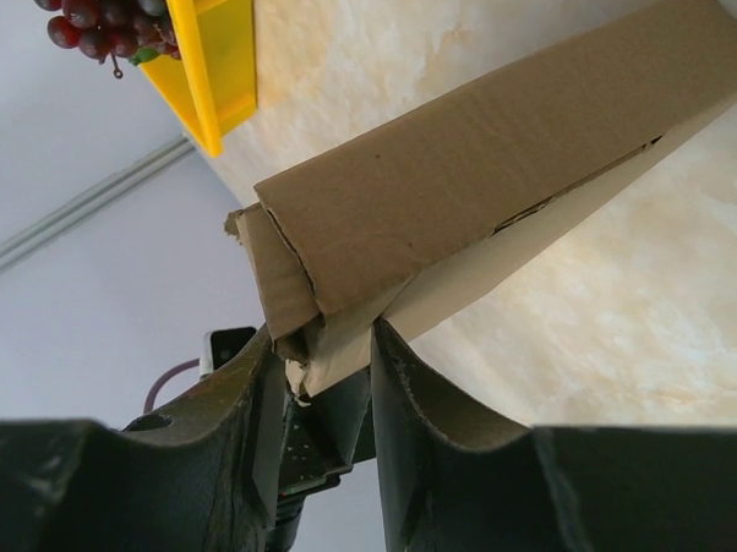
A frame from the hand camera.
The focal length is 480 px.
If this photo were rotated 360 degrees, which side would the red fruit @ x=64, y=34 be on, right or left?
Left
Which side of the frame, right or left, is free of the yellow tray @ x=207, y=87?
Right
